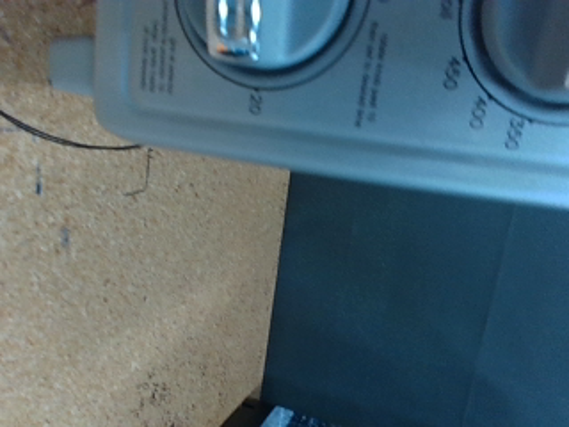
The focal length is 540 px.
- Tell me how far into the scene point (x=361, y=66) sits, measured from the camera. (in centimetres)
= 11.4
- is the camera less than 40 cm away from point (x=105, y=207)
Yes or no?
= yes
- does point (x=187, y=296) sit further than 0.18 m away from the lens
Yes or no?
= yes
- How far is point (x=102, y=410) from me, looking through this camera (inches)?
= 11.6
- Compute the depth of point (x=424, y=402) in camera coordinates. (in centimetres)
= 49.5
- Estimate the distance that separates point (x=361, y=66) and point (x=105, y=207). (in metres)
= 0.183
